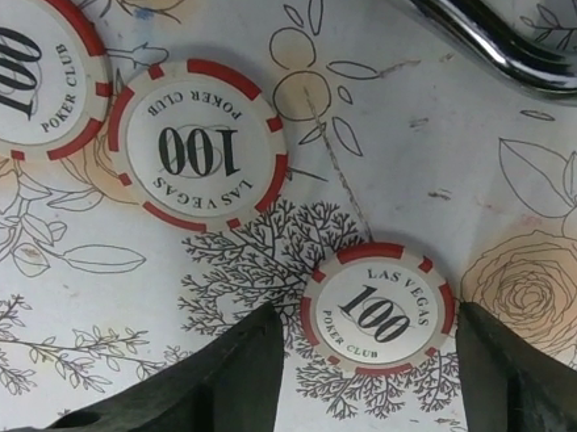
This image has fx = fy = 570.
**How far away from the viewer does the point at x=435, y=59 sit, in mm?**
120 millimetres

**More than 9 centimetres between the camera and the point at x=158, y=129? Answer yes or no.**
Yes

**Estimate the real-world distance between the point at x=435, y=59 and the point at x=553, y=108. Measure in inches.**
1.1 inches

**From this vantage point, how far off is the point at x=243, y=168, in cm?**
13.3 centimetres

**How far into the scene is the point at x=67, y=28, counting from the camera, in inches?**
4.9 inches

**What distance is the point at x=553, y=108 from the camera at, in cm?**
12.0 centimetres

